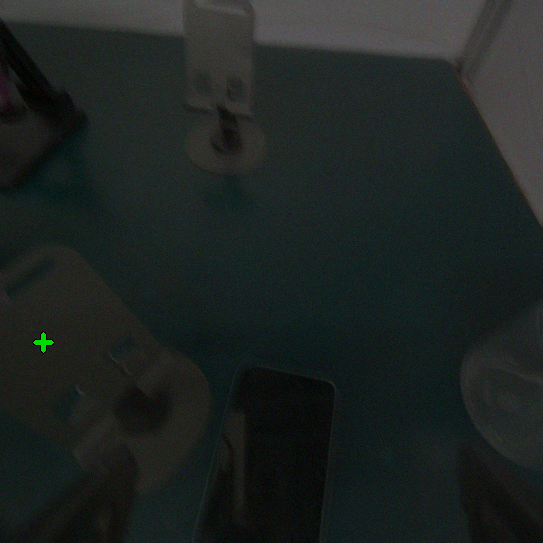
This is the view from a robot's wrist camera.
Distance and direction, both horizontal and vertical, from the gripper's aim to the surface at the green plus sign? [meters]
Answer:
Lining the jaws up with the surface at the green plus sign requires a translation of 0.104 m to the left and 0.003 m up.
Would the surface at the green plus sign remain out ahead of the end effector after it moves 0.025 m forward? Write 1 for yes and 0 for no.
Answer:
1
